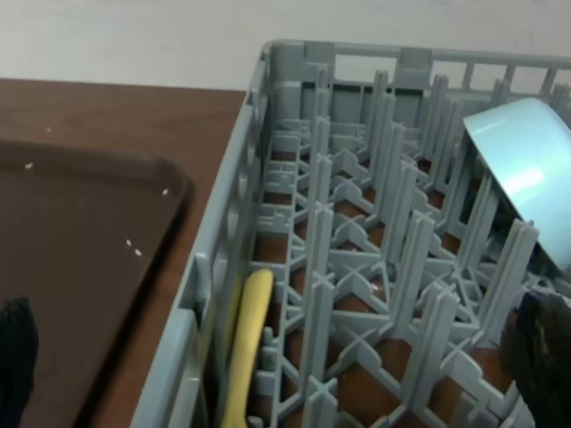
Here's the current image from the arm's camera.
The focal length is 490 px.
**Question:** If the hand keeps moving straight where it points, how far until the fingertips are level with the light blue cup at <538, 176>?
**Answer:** Approximately 17.9 cm

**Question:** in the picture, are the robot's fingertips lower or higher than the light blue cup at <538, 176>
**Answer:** Lower

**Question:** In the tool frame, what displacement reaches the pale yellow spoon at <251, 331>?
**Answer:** 0.9 cm left / 12.5 cm down / 13.0 cm forward

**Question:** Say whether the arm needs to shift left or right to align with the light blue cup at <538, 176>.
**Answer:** Right

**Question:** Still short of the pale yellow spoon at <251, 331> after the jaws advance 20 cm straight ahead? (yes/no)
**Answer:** No

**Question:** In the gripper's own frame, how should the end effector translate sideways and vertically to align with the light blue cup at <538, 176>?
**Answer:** 15.8 cm right / 5.4 cm down

